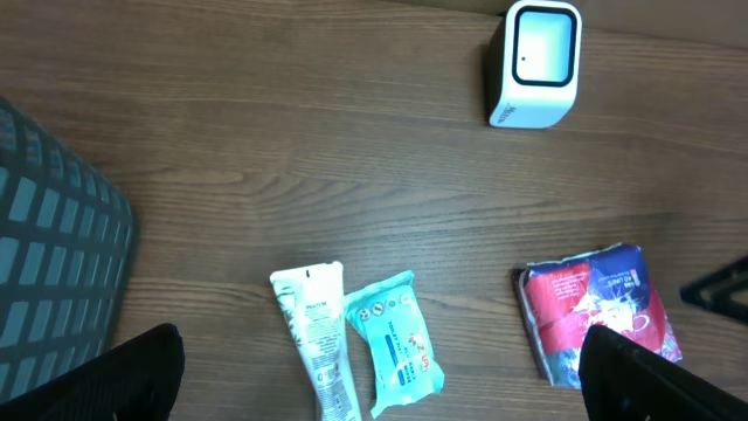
Measured along the approach axis, the fingertips are short of the grey plastic basket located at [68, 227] by 16.3 centimetres.
With respect to the gripper tips, the lateral displacement of the teal packet is 0.7 centimetres right.
The fingertips would come level with the teal packet after a forward move of 23.3 centimetres.
Projected onto the approach axis, the distance from the fingertips to the tube located at [307, 287] comes to 24.0 centimetres.
